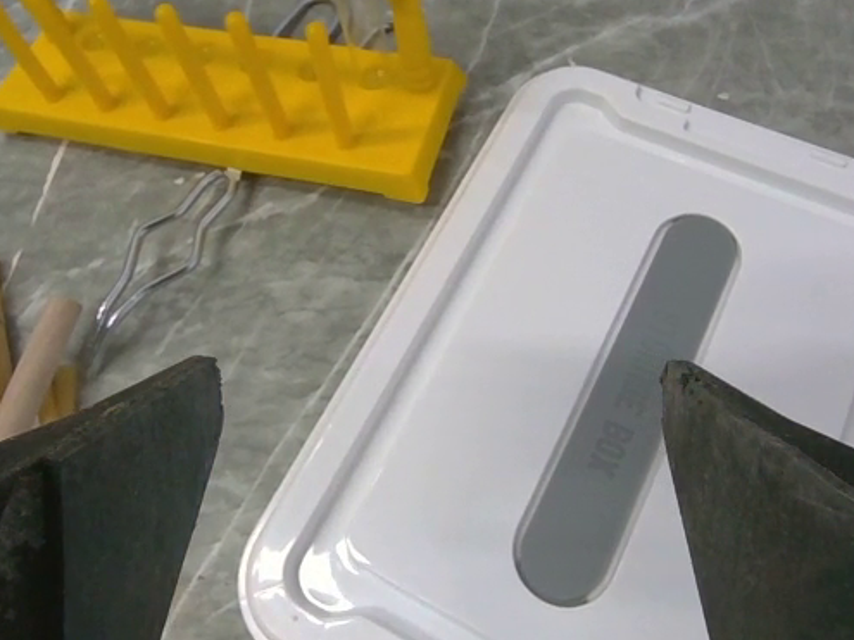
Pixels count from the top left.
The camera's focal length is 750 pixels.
Pushed sideways the long way to the frame's border, which border does the yellow rack at <225, 95> hit, right or left?
Answer:
right
Say the yellow rack at <225, 95> is blown leftward. Does it drift toward the middle or the edge of the image?
Answer:
the edge
